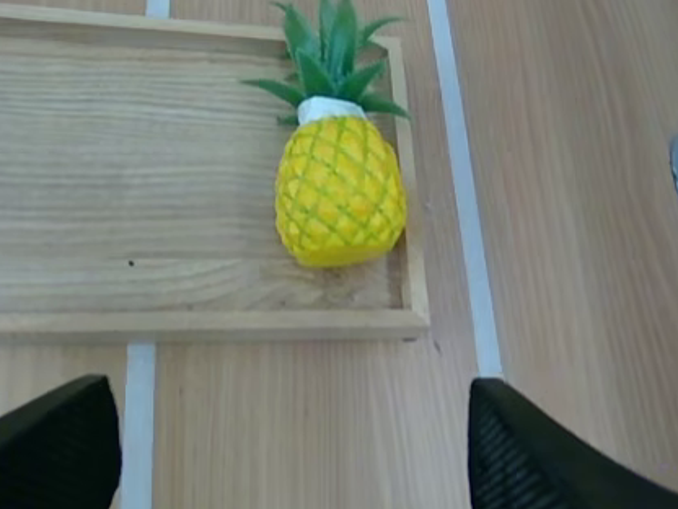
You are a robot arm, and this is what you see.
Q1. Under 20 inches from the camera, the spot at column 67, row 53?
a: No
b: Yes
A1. b

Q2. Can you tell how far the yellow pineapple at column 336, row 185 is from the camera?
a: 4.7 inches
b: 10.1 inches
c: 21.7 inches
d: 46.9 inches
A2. b

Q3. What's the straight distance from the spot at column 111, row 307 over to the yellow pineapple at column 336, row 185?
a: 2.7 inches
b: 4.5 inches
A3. b

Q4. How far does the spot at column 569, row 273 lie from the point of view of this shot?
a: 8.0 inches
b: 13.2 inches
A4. b

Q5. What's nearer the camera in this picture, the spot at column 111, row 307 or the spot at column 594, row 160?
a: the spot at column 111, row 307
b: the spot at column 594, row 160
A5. a

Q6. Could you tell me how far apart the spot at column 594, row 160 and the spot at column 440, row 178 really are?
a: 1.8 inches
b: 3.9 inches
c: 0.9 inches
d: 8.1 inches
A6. b

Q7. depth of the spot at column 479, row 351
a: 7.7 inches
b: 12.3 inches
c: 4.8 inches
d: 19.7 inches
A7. b

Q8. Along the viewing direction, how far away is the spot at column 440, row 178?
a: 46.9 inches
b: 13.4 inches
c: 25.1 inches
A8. b

